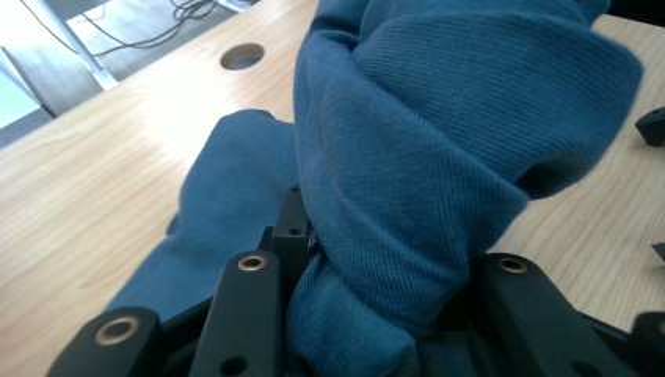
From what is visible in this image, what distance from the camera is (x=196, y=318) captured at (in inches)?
2.80

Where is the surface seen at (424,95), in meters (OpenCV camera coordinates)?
(0.017, -0.017, 0.062)

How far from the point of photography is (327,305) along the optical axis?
7.0 centimetres

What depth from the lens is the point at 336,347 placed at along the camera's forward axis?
0.219 ft

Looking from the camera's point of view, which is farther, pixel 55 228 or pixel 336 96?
pixel 55 228

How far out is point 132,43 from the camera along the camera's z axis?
1681 millimetres

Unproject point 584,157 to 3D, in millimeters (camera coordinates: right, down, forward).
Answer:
(47, -6, 62)

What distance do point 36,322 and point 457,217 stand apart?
274 millimetres

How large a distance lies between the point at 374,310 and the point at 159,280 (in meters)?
0.175

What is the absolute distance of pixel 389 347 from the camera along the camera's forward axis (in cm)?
6.4

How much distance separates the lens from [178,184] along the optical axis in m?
0.270

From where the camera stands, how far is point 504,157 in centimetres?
5.9

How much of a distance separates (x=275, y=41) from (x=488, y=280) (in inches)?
14.56

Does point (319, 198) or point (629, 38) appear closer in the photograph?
point (319, 198)

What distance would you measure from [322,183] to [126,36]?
83.10 inches

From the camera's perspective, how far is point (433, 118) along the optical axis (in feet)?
0.203

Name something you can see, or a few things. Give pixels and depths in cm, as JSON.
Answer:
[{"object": "cloth", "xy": [408, 179], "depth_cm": 6.2}]

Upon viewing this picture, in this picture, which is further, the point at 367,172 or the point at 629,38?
the point at 629,38
